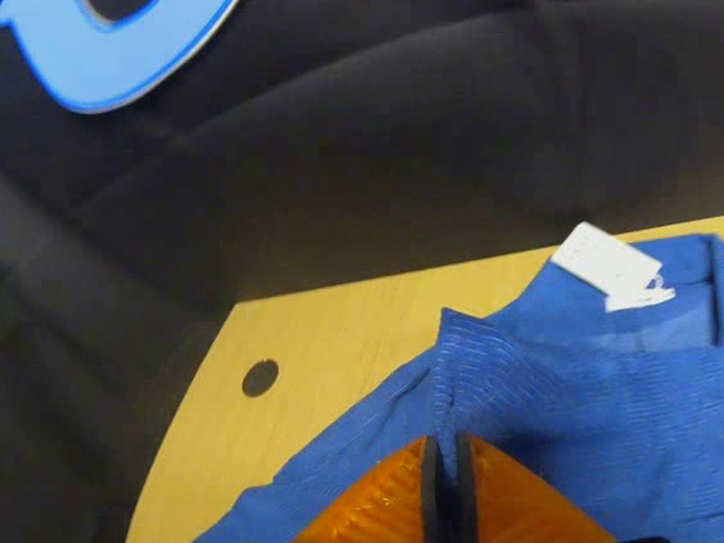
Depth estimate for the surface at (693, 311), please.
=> 23.0 cm
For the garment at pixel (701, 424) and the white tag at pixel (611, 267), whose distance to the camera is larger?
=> the white tag
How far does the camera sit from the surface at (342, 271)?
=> 48.4 cm
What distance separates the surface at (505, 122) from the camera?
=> 27.4 cm
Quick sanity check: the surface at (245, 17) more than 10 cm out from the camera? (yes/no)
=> yes
